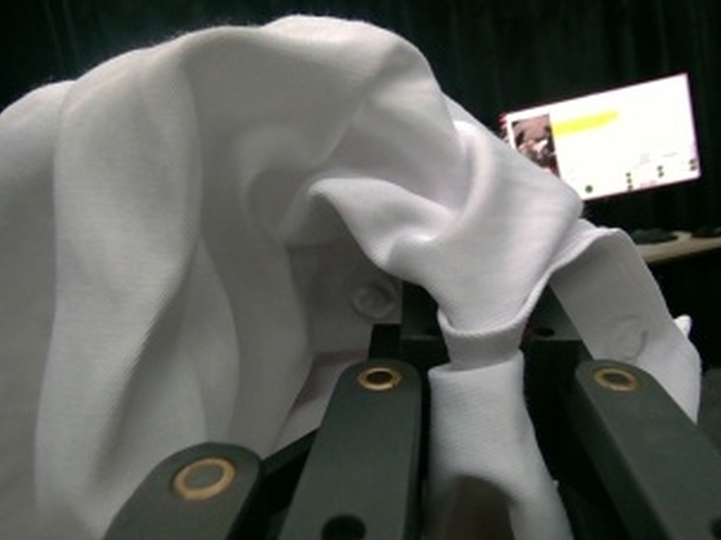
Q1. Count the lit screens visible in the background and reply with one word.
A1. One

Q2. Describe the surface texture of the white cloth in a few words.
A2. Fine diagonal weave with soft folds

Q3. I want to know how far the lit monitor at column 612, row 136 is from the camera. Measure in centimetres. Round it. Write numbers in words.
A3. one hundred sixty-seven centimetres

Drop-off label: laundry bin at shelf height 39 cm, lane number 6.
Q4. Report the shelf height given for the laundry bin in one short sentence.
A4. The laundry bin's shelf height is 39 cm.

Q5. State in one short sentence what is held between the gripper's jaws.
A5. White fabric is held between the gripper's jaws.

